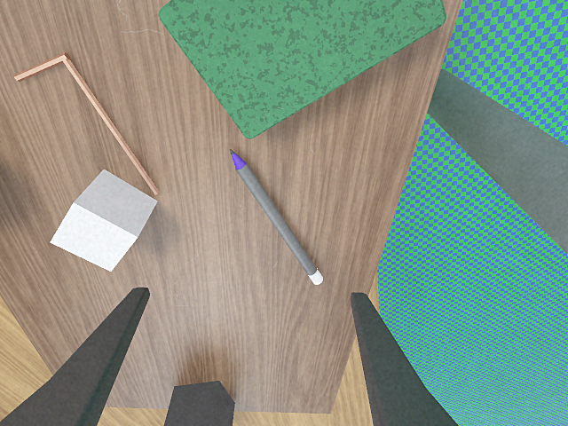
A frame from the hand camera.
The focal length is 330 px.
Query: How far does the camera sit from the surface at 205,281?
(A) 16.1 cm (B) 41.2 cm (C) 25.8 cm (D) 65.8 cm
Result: C
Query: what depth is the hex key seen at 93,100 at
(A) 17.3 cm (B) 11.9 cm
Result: A
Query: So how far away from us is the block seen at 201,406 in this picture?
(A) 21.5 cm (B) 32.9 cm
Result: B
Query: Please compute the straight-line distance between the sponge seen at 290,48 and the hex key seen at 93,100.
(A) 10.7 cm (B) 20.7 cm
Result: A
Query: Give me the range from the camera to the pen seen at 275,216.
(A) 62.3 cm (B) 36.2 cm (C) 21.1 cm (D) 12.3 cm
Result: C
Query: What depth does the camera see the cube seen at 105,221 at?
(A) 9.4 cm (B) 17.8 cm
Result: B
